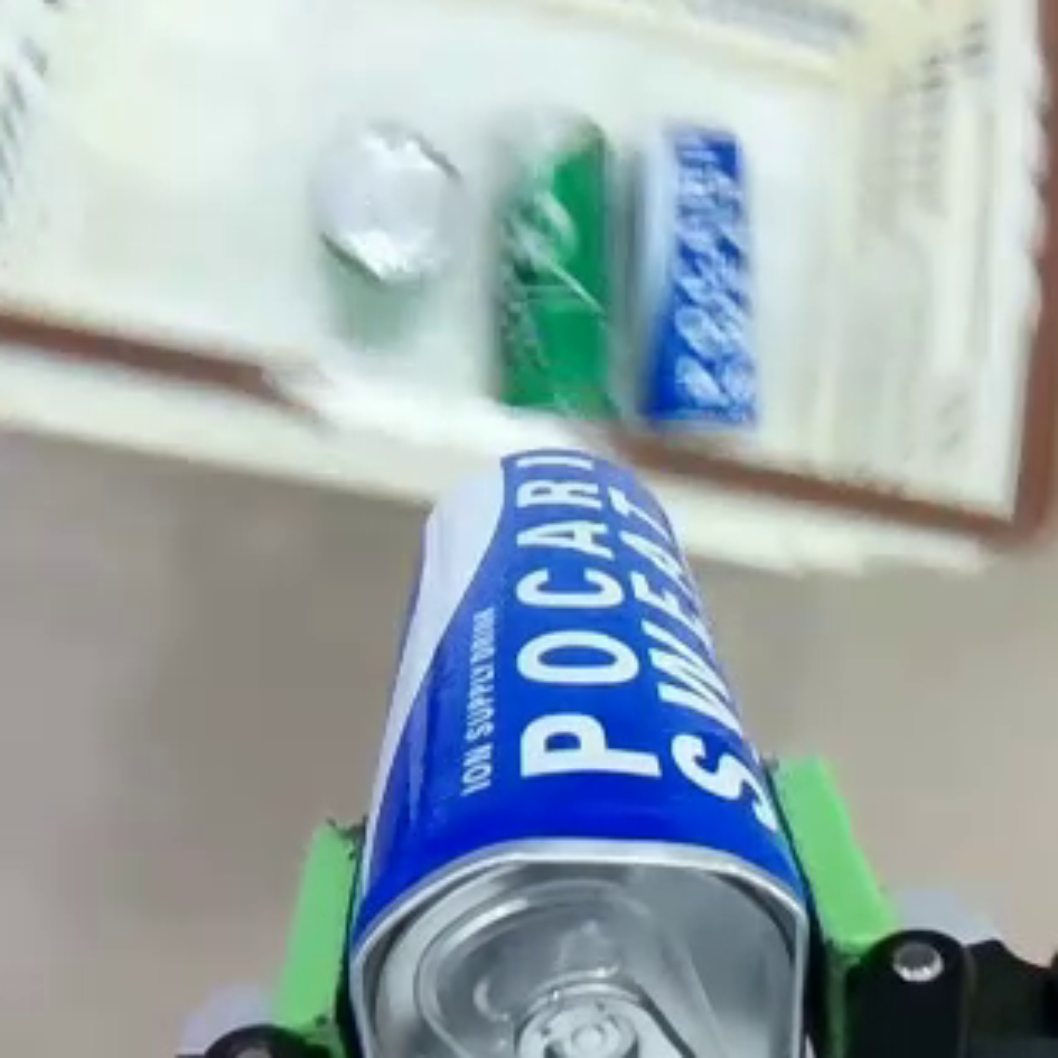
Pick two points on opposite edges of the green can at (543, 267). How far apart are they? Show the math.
True span ≈ 5.0 cm
Edge pixels: (502, 267), (616, 267)
Apparent span = 616 - 502 = 114 px
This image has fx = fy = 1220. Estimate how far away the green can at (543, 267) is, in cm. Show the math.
Distance from the camera = focal length × true span / apparent span = 1220 × 5.0 / 114 = 53.5 cm
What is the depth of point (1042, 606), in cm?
60.5
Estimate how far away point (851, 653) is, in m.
0.574
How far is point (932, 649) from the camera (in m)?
0.585
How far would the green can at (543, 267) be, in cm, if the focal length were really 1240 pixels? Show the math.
Distance from the camera = focal length × true span / apparent span = 1240 × 5.0 / 114 = 54.4 cm
